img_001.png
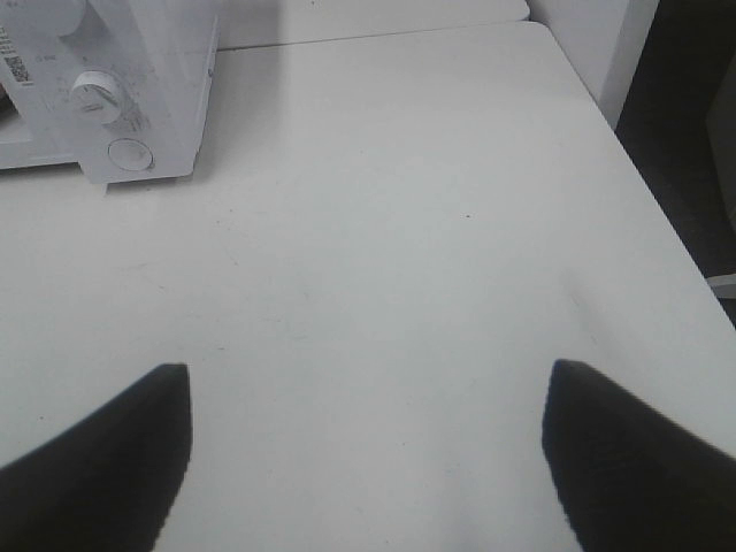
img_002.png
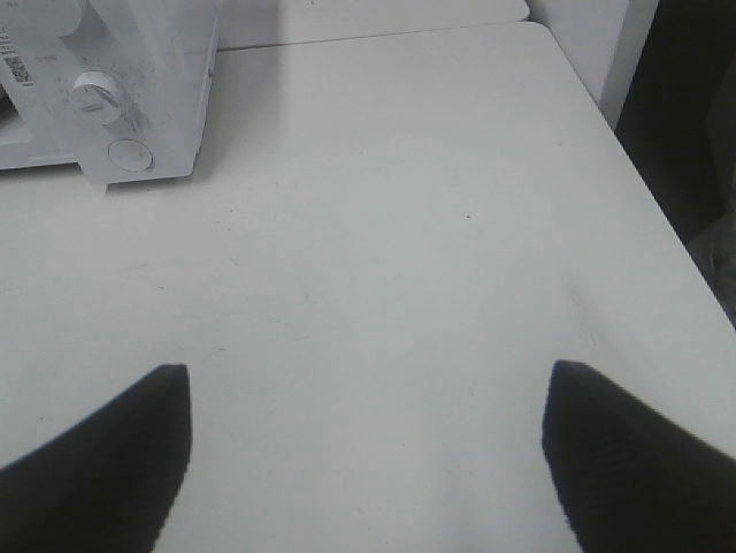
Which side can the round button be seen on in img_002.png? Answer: left
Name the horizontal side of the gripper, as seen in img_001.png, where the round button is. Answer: left
